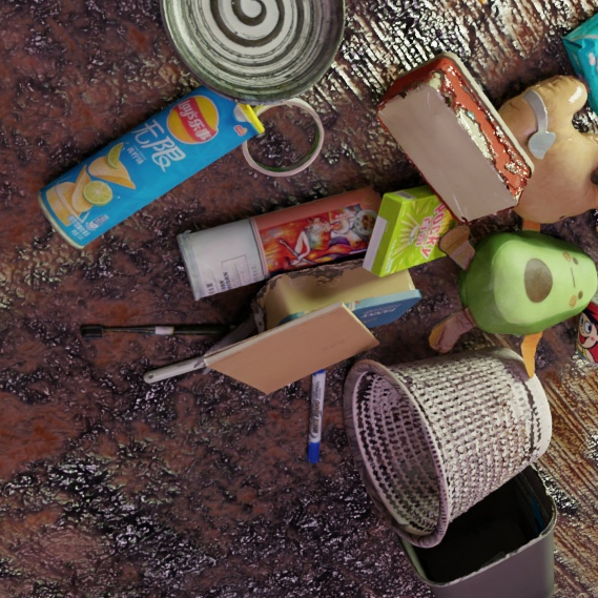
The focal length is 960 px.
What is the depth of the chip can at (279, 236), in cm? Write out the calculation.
Edge pixels: (185, 265), (377, 216)
Physical size parallel to the image plane ≈ 21.0 cm
Size in pixels = √((377 - 185)² + (265 - 216)²) = 198 px
Depth = focal length × physical size / size in pixels = 960 × 21.0 / 198 = 101.8 cm
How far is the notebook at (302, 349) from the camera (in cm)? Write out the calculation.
Edge pixels: (205, 363), (378, 341)
Physical size parallel to the image plane ≈ 19.0 cm
Size in pixels = √((378 - 205)² + (363 - 341)²) = 174 px
Depth = focal length × physical size / size in pixels = 960 × 19.0 / 174 = 104.8 cm
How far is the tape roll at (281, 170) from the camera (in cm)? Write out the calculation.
Edge pixels: (241, 145), (323, 145)
Physical size parallel to the image plane ≈ 8.4 cm
Size in pixels = 323 - 241 = 82 px
Depth = focal length × physical size / size in pixels = 960 × 8.4 / 82 = 98.3 cm
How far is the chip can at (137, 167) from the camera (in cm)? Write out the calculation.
Edge pixels: (54, 228), (249, 105)
Physical size parallel to the image plane ≈ 22.0 cm
Size in pixels = √((249 - 54)² + (228 - 105)²) = 231 px
Depth = focal length × physical size / size in pixels = 960 × 22.0 / 231 = 91.4 cm
